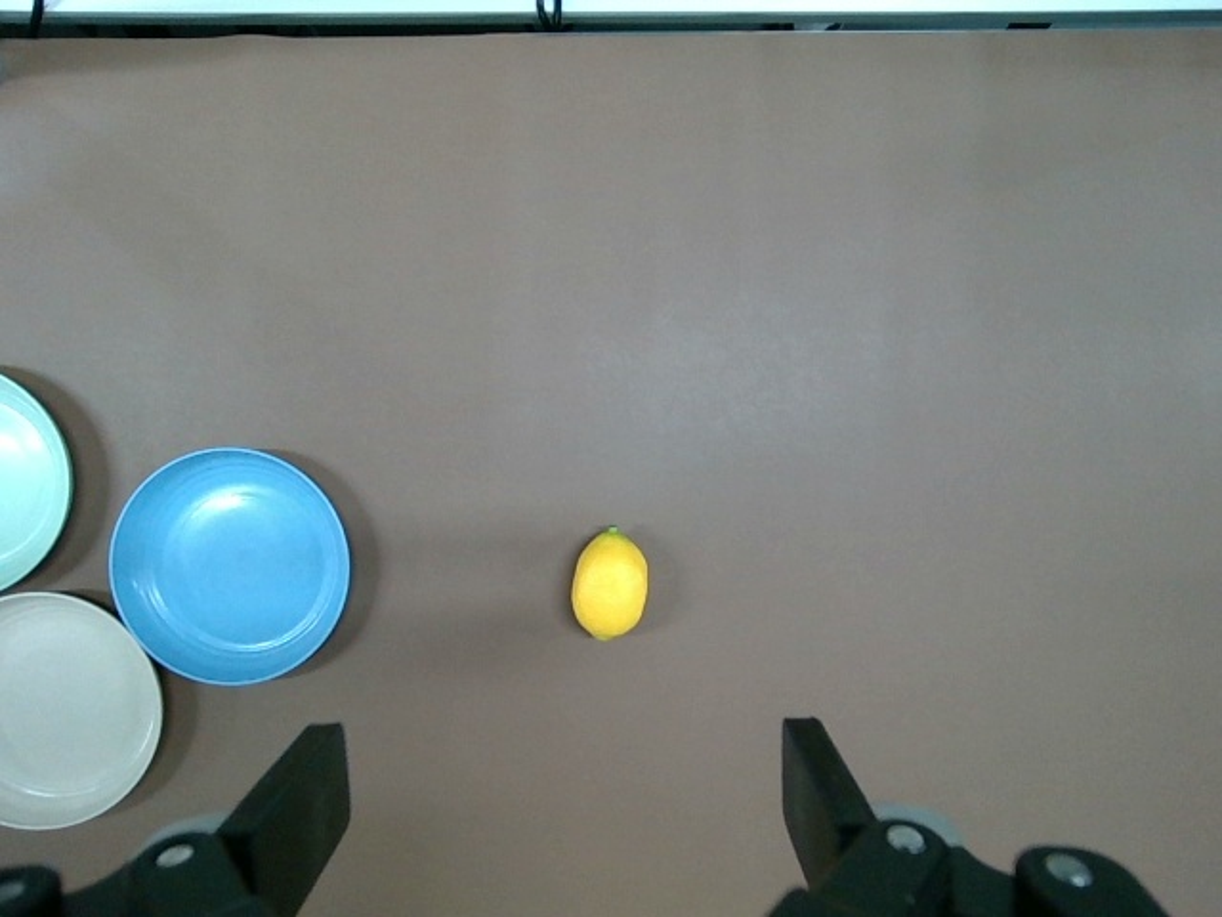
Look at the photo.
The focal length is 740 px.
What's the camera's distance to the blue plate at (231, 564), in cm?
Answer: From the viewpoint of this photo, the blue plate at (231, 564) is 62.7 cm away.
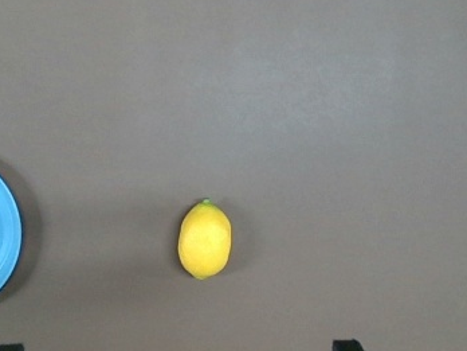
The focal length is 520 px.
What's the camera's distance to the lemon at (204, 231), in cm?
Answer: From the viewpoint of this photo, the lemon at (204, 231) is 57.7 cm away.
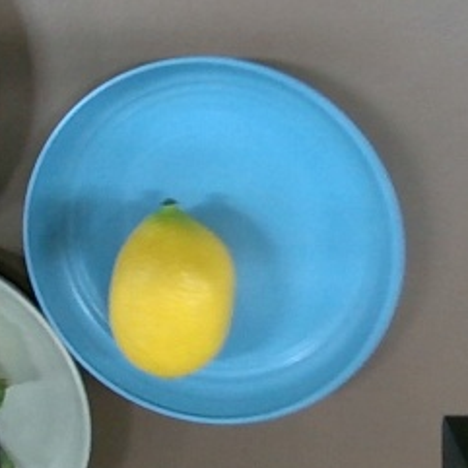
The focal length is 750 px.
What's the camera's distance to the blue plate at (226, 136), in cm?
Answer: From the viewpoint of this photo, the blue plate at (226, 136) is 39.3 cm away.
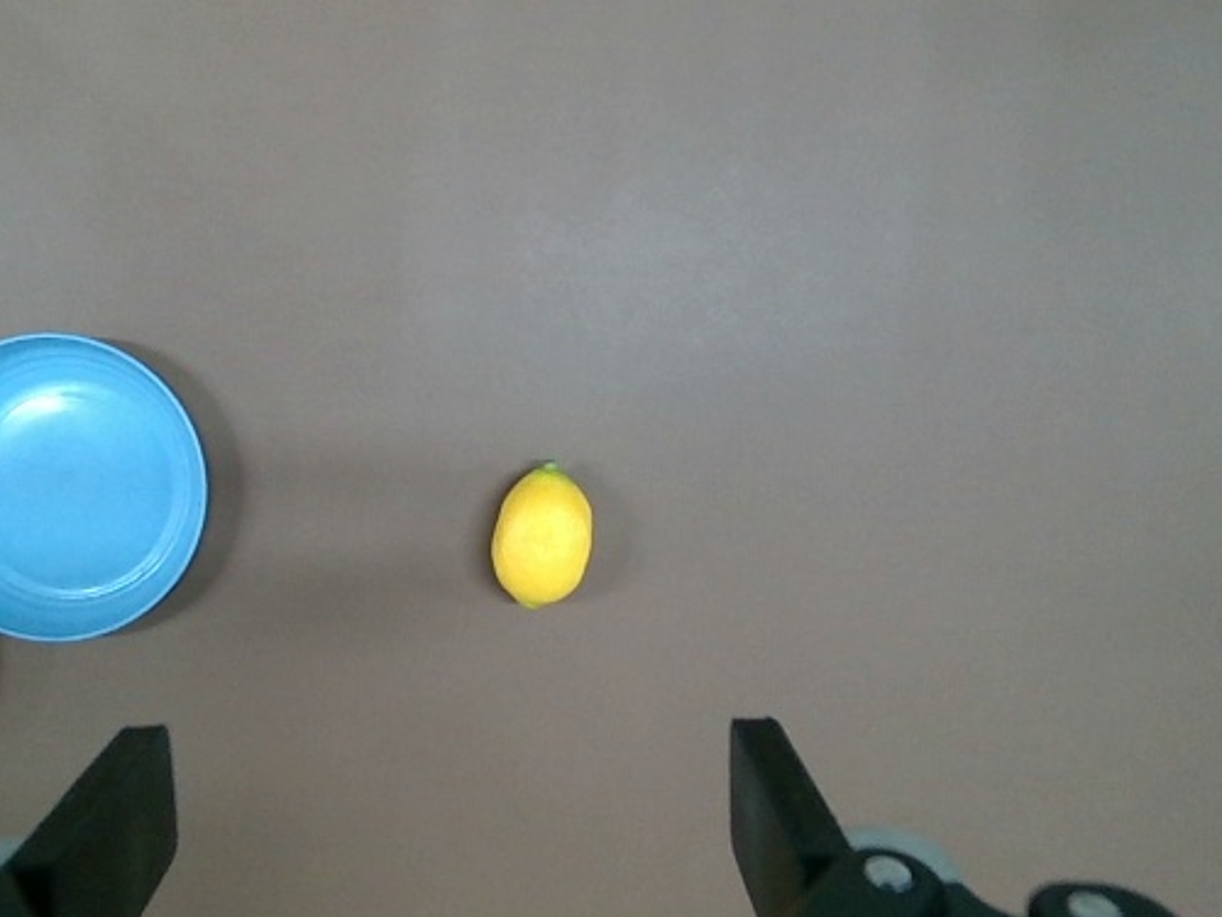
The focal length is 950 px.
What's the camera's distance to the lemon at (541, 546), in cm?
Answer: From the viewpoint of this photo, the lemon at (541, 546) is 57.3 cm away.
